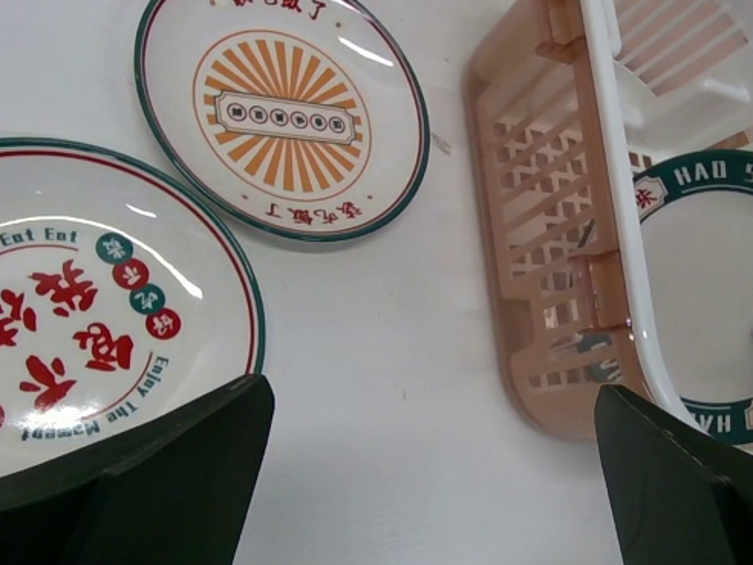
The sunburst plate at x=279, y=100, when compared with the red-character plate at x=72, y=311 in the photo, sits on the right.
In image terms, the vertical direction the red-character plate at x=72, y=311 must move to reach the sunburst plate at x=279, y=100 is up.
